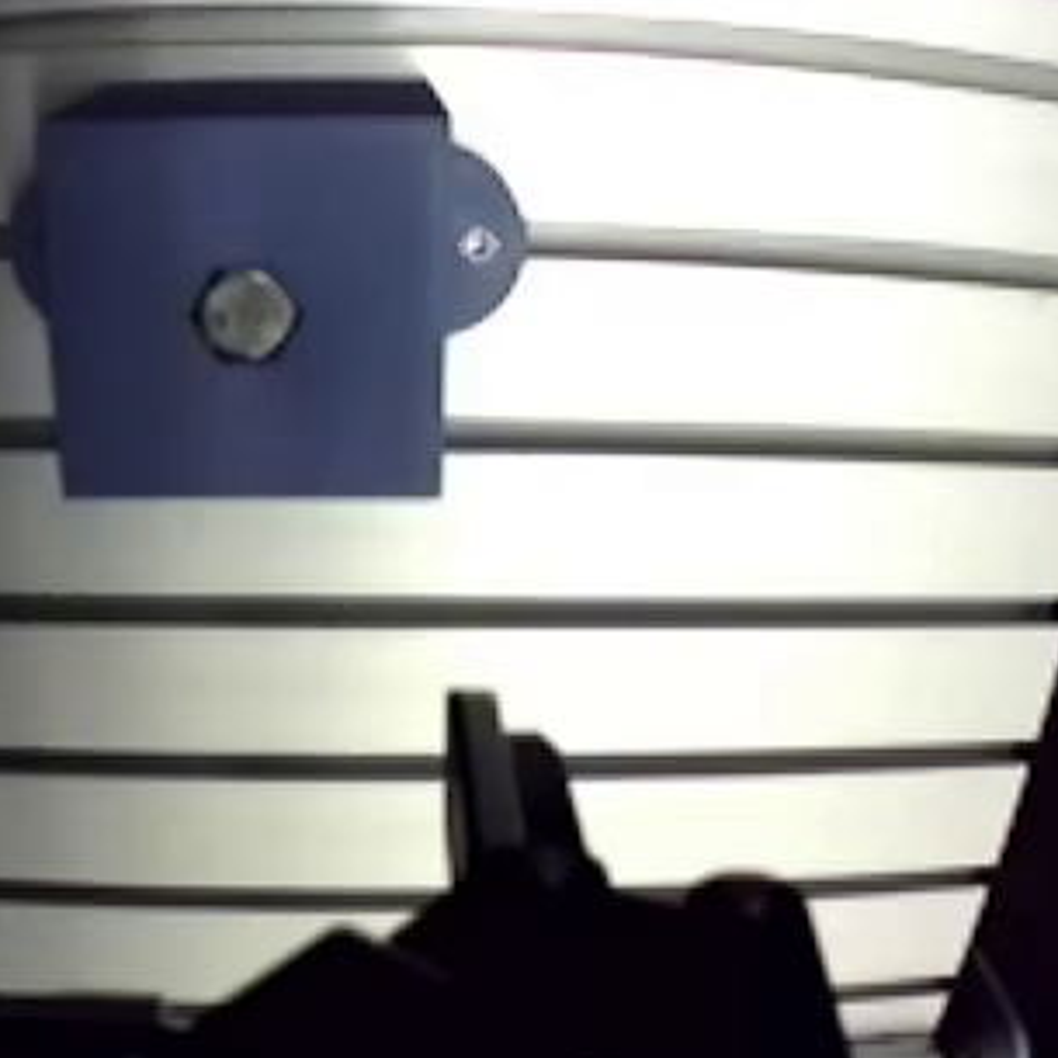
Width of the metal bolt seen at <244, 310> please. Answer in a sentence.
The span of the metal bolt seen at <244, 310> from edge to edge is 2 cm.
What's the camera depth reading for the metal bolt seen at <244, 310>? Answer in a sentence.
Seen from the camera, the metal bolt seen at <244, 310> lies at a depth of 24 cm.
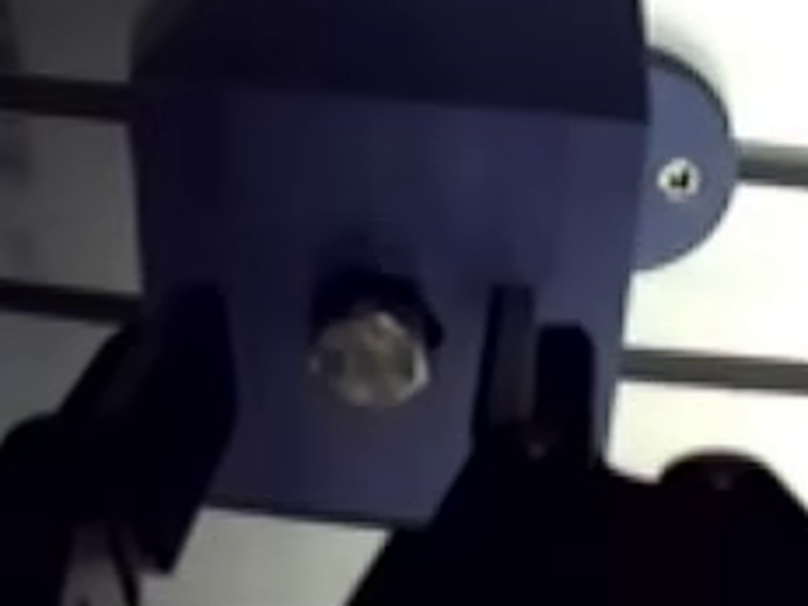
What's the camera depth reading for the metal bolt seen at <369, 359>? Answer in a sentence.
Seen from the camera, the metal bolt seen at <369, 359> lies at a depth of 19 cm.
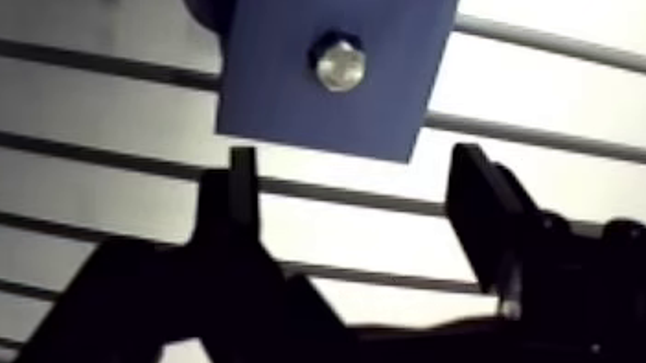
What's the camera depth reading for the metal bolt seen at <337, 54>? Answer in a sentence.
Seen from the camera, the metal bolt seen at <337, 54> lies at a depth of 23 cm.
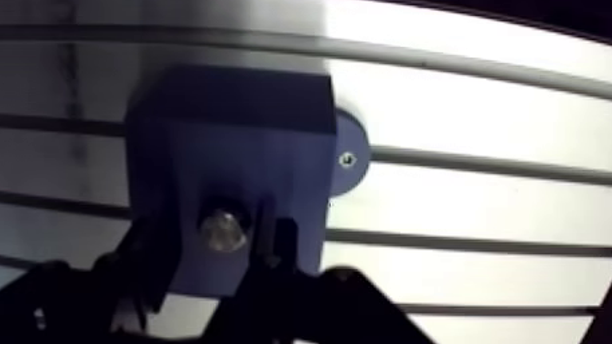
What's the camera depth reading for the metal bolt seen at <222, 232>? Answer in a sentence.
Seen from the camera, the metal bolt seen at <222, 232> lies at a depth of 18 cm.
